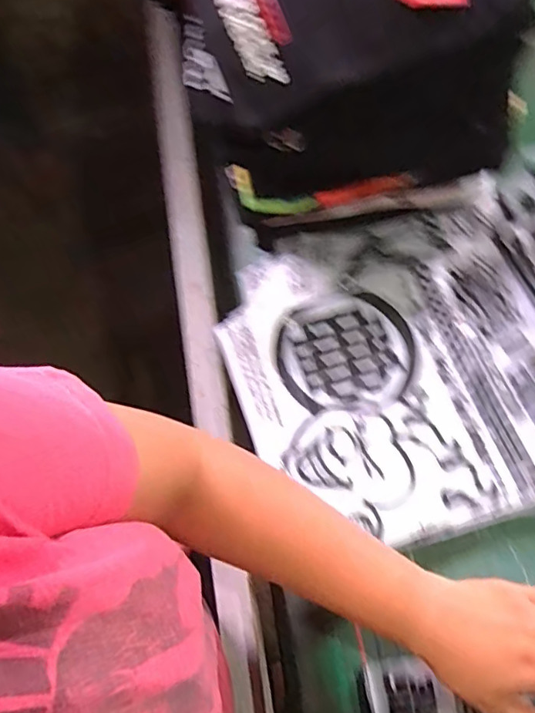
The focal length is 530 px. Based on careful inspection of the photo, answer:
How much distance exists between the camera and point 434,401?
1.673 feet

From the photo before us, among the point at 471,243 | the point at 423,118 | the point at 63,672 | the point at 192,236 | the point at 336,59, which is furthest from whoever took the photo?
the point at 192,236

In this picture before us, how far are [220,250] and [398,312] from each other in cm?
21.7

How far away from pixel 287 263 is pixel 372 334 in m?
0.128

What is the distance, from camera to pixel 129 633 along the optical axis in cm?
23.6

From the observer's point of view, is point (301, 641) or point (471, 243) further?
point (471, 243)

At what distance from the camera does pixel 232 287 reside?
61.0 cm

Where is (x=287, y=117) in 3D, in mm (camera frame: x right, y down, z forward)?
(19, -213, 479)

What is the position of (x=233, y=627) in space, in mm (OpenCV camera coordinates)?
(-29, 246, 477)

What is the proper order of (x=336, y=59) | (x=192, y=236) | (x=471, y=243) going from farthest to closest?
(x=192, y=236)
(x=471, y=243)
(x=336, y=59)

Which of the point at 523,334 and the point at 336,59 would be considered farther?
the point at 523,334

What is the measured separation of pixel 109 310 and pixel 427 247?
68.87 inches

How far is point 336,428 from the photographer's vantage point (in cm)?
49.3

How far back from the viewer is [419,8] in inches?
17.54

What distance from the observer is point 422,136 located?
20.59 inches

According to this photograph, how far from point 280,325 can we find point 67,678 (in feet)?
1.228

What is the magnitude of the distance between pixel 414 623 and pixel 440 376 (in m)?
0.244

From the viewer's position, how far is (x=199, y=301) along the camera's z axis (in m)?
0.616

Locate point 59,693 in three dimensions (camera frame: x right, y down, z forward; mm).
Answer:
(-77, 127, 201)

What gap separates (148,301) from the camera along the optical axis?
2039 millimetres

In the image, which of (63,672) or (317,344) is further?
(317,344)

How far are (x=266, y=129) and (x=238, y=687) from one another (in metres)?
0.502

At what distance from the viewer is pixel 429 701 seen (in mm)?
431
